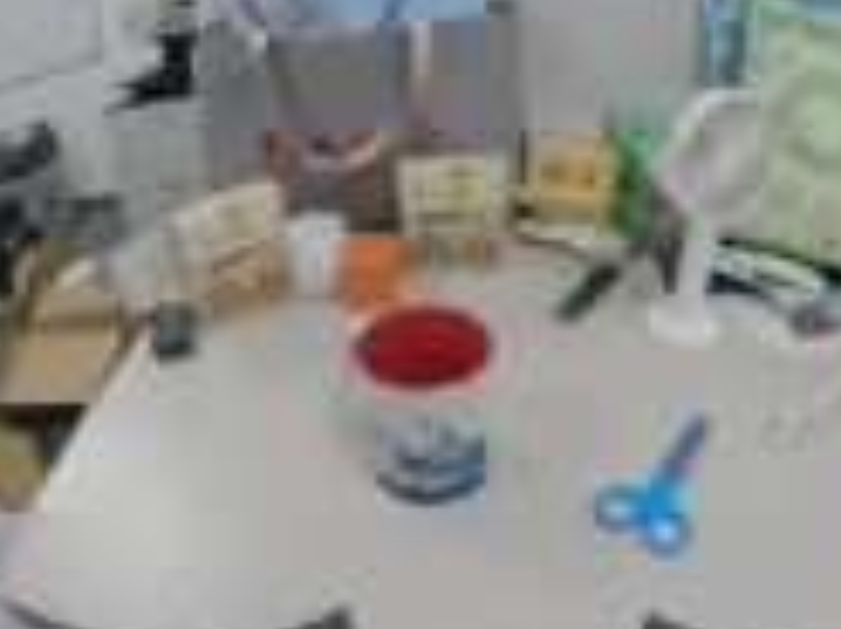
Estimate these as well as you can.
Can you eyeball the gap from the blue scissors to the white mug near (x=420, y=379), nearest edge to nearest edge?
about 7 centimetres
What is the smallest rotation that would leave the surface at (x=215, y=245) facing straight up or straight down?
about 90°
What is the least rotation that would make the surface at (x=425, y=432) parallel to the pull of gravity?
about 0°
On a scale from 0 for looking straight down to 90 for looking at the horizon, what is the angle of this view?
about 56°
